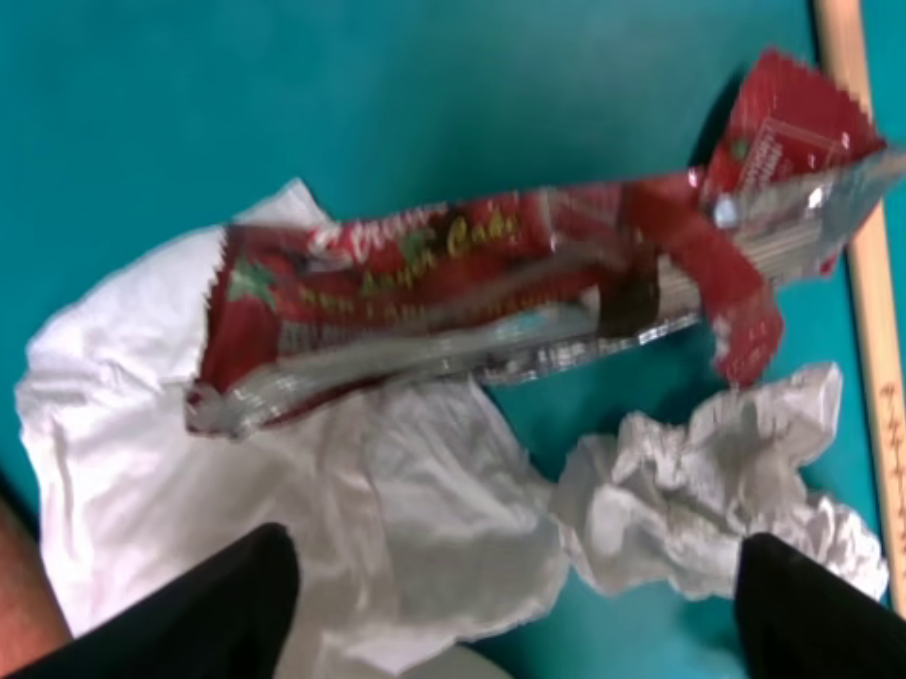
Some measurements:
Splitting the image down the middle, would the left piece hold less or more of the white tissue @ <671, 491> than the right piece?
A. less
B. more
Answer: A
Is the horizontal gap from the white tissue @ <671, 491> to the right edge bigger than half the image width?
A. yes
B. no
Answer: B
